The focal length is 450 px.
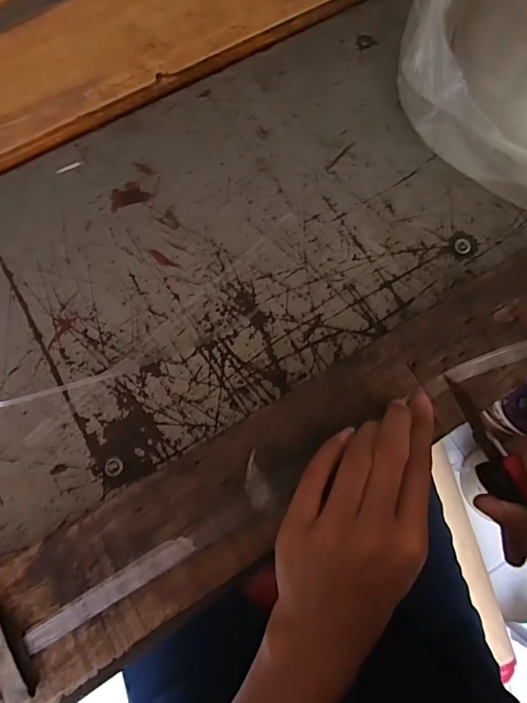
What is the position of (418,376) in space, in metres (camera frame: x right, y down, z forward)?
(0.093, 0.014, 0.274)

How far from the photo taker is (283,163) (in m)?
0.354

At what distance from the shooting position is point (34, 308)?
0.320 metres

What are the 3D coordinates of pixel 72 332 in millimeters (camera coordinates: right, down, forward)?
(-138, -15, 318)

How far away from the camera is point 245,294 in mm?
328

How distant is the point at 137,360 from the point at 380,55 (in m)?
0.344

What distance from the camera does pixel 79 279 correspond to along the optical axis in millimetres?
327

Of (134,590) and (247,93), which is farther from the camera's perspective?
(247,93)

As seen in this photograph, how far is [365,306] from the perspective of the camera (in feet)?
1.086

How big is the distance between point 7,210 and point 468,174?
1.219 feet

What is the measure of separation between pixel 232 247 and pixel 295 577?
219mm

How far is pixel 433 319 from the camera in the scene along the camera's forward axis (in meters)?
0.279

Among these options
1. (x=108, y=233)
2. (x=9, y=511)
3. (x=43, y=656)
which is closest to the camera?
(x=43, y=656)

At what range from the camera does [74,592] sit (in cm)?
24.1

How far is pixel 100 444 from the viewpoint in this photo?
0.302 m

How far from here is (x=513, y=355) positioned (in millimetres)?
280

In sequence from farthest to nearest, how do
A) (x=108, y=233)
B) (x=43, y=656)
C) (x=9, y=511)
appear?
(x=108, y=233) → (x=9, y=511) → (x=43, y=656)

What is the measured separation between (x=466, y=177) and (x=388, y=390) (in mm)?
205

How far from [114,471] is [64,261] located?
0.158 meters

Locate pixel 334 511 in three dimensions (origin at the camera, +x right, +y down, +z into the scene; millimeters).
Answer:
(35, 77, 230)

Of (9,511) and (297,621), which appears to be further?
(9,511)

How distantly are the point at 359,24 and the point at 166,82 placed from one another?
18.9 centimetres

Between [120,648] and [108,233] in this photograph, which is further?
[108,233]
